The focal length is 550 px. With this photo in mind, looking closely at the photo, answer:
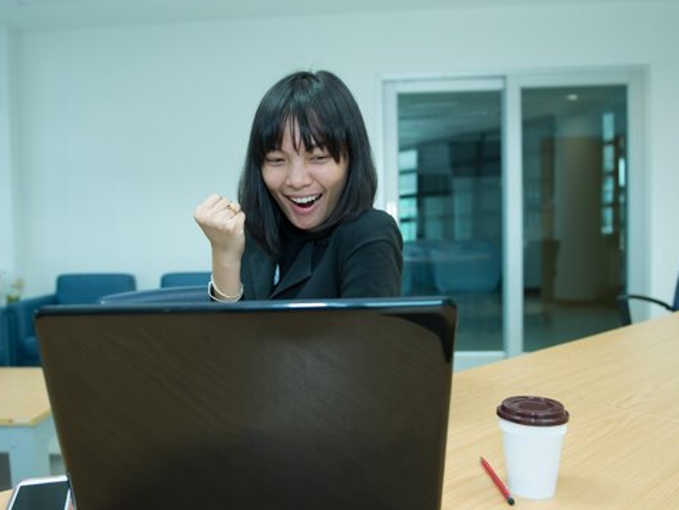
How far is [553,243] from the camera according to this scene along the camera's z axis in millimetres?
4460

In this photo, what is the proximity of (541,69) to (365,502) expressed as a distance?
4.30 meters

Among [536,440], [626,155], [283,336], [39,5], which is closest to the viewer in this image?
[283,336]

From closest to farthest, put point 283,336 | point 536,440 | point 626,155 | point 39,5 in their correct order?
point 283,336
point 536,440
point 39,5
point 626,155

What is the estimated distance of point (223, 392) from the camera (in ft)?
1.55

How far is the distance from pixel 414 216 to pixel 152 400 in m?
4.03

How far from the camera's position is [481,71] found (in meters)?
4.24

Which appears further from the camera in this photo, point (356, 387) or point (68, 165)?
point (68, 165)

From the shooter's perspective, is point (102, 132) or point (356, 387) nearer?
point (356, 387)

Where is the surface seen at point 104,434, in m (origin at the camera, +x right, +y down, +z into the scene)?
(-0.22, 0.16, 0.48)

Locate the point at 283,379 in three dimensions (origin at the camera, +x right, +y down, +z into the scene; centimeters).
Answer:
(-5, 11, 47)

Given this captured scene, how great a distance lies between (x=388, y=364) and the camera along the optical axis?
47 cm

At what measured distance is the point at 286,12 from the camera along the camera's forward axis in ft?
13.5

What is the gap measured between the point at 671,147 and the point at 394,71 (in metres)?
2.13

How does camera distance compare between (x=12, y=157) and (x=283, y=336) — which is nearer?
(x=283, y=336)

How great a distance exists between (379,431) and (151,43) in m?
4.43

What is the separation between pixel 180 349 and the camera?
1.49 feet

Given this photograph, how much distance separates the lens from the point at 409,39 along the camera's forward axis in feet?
13.8

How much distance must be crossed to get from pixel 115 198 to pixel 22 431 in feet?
9.03

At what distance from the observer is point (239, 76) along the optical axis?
4248 millimetres

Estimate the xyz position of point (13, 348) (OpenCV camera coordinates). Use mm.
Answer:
(-2148, 616, 3450)

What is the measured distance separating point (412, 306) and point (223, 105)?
4112 millimetres

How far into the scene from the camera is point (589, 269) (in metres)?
4.52
